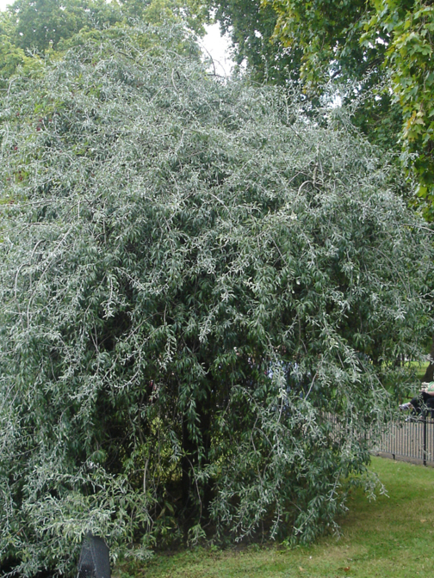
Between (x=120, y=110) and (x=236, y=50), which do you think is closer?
(x=120, y=110)

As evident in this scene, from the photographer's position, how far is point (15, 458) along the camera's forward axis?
746 cm

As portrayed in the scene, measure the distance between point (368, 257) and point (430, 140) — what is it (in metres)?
2.44

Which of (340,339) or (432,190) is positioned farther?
(432,190)

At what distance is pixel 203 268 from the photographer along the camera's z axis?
7444mm

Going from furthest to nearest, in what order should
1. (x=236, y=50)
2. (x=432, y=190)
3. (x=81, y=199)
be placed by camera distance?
(x=236, y=50) > (x=432, y=190) > (x=81, y=199)

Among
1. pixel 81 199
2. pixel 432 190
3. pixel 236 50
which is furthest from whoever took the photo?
pixel 236 50

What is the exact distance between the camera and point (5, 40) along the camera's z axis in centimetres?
2680

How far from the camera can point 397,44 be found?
7.41 meters

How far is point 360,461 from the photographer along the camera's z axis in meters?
7.75

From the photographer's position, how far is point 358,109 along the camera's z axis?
16091 millimetres

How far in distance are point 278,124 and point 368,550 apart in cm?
489

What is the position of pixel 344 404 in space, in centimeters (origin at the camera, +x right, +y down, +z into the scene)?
(130, 118, 737)

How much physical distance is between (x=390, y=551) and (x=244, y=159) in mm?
4446

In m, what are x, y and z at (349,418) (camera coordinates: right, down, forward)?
(1.37, 1.34, 7.52)

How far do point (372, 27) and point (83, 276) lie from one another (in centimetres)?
480

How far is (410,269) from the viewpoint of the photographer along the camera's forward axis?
8.51 m

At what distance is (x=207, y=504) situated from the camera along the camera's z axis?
8552 millimetres

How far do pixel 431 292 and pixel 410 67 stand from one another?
2.48 meters

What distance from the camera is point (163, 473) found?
805 centimetres

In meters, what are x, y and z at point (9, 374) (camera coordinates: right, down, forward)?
(-2.12, 0.87, 7.23)

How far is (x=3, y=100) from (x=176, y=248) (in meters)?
3.71
